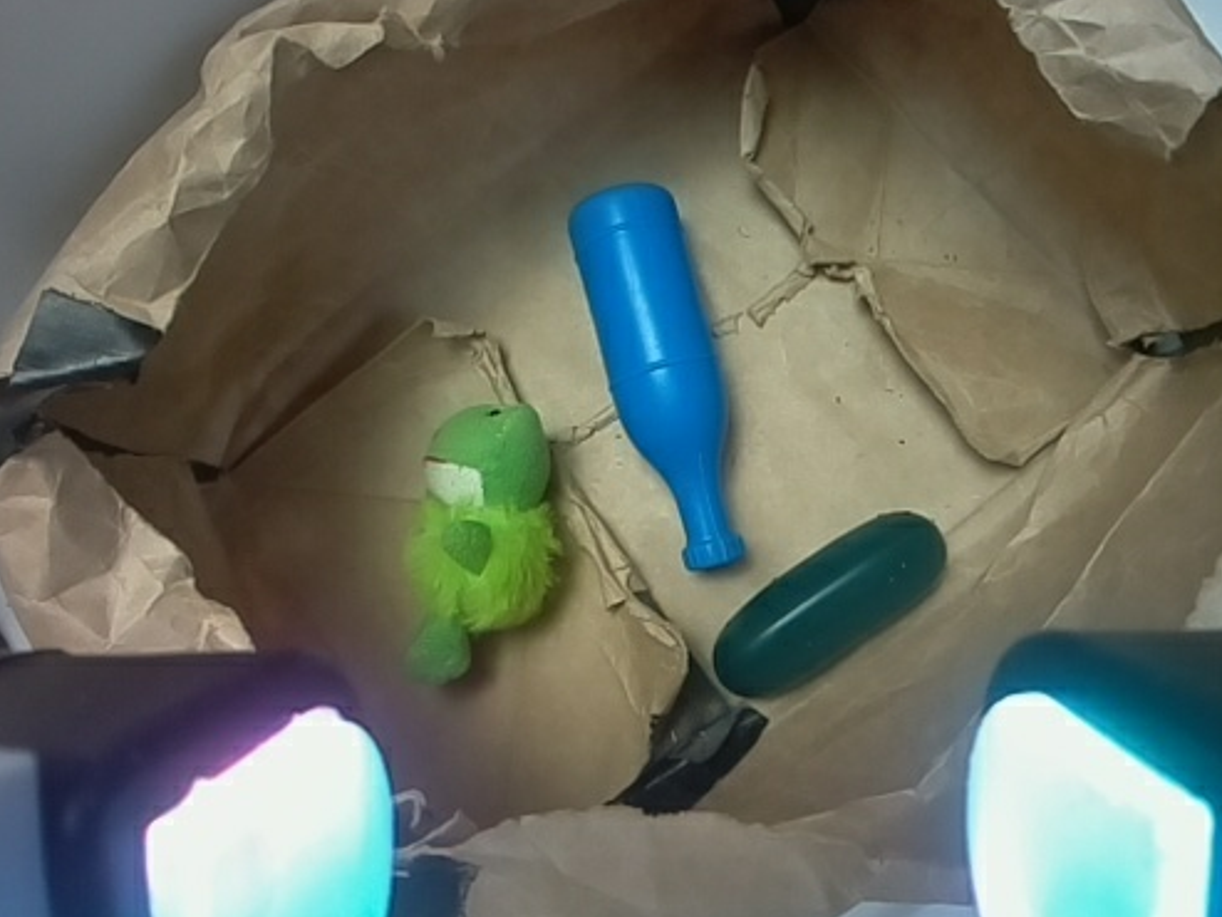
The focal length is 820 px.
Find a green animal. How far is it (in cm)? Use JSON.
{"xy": [489, 539], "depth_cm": 21.5}
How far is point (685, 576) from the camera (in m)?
0.241
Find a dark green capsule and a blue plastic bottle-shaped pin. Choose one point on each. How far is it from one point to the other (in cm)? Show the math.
Dark green capsule: at (831, 601), depth ≈ 22.1 cm
Blue plastic bottle-shaped pin: at (658, 363), depth ≈ 22.6 cm
Difference in the image plane ≈ 8.0 cm
Depth difference = 22.6 - 22.1 = 0.5 cm
Straight-line distance = √(difference in the image plane² + depth difference²) = √(8.0² + 0.5²) = 8.0 cm
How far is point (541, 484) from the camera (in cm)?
22.6
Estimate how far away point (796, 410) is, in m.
0.249
